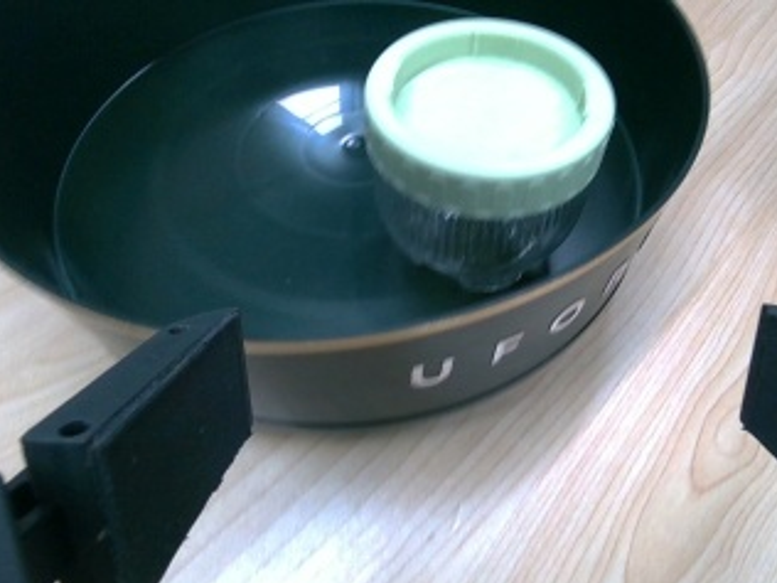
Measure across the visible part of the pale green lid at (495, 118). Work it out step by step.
Real size ≈ 7.6 cm
Endpoints: (367, 118), (613, 118)
Size in the image = 613 - 367 = 246 px
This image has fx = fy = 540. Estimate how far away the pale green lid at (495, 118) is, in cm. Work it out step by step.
Distance from the camera = focal length · real size / size in the image = 540 · 7.6 / 246 = 16.7 cm
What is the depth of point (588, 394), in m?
0.222
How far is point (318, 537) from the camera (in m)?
0.190
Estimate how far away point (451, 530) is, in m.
0.193
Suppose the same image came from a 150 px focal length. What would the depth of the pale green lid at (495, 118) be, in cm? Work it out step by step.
Distance from the camera = focal length · real size / size in the image = 150 · 7.6 / 246 = 4.6 cm
